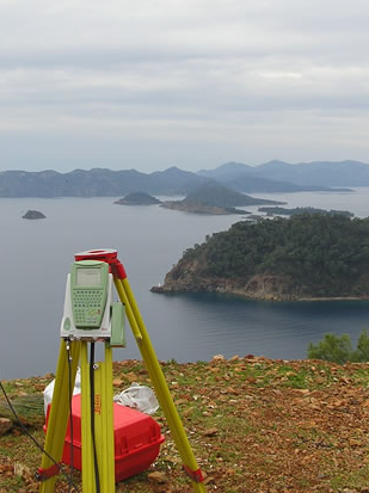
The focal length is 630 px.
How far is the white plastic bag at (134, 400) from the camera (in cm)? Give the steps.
Edge pixels: (115, 395), (158, 410)
Actual size ~ 31.4 cm
Size in pixels = sqrt((158 - 115)**2 + (410 - 395)**2) = 46 px
Distance = focal length * actual size / size in pixels = 630 * 31.4 / 46 = 430.0 cm
